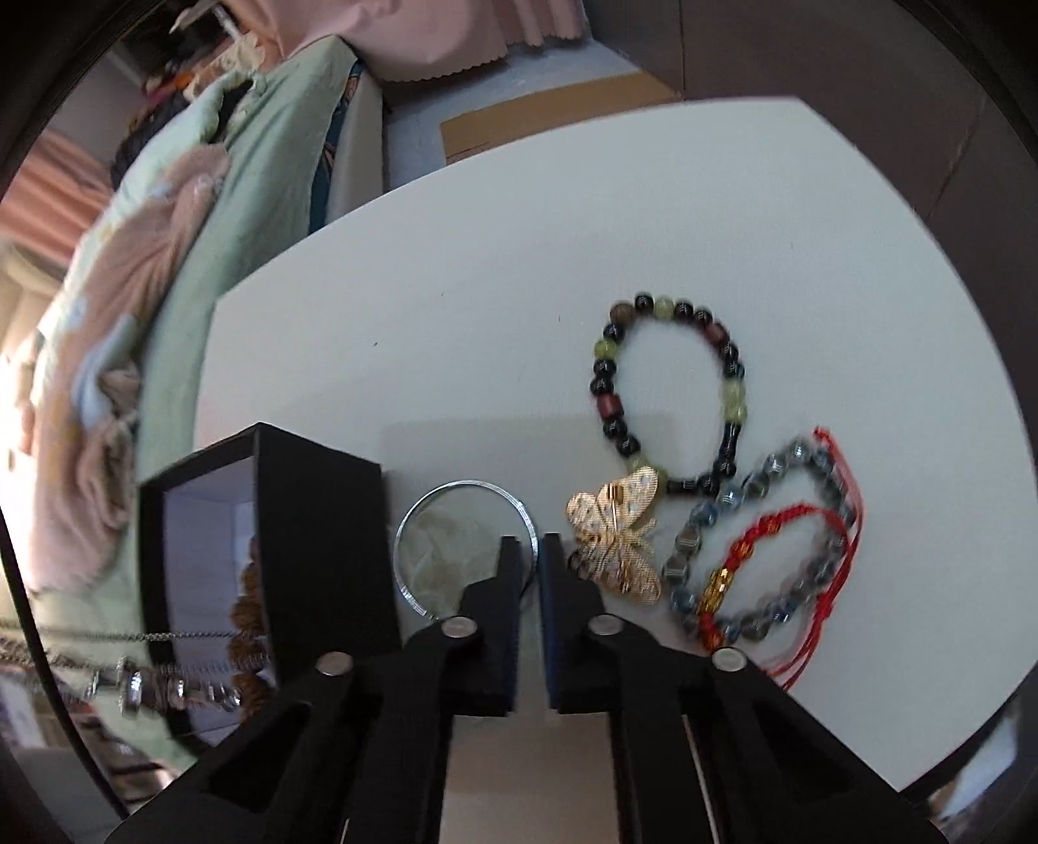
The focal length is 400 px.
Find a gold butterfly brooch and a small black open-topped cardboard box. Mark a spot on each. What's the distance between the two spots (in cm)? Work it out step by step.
Gold butterfly brooch: at (610, 552), depth ≈ 11.9 cm
Small black open-topped cardboard box: at (311, 505), depth ≈ 10.1 cm
Difference in the image plane ≈ 8.8 cm
Depth difference = 11.9 - 10.1 = 1.8 cm
Distance = √(difference in the image plane² + depth difference²) = √(8.8² + 1.8²) = 9.0 cm
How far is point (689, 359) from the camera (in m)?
0.128
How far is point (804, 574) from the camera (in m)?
0.100
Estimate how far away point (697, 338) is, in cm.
12.9
